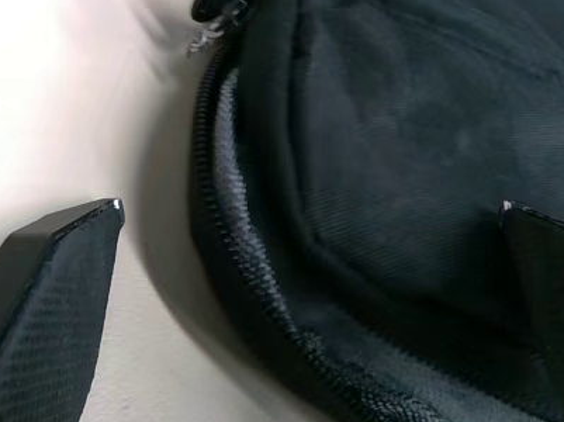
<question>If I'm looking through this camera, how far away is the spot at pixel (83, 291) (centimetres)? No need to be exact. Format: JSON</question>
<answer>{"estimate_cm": 8}</answer>
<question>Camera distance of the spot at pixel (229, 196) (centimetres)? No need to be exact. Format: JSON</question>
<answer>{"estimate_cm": 9}</answer>
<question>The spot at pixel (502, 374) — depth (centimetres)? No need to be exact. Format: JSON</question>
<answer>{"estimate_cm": 10}</answer>
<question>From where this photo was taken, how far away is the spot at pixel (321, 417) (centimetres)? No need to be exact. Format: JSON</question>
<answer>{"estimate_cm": 11}</answer>
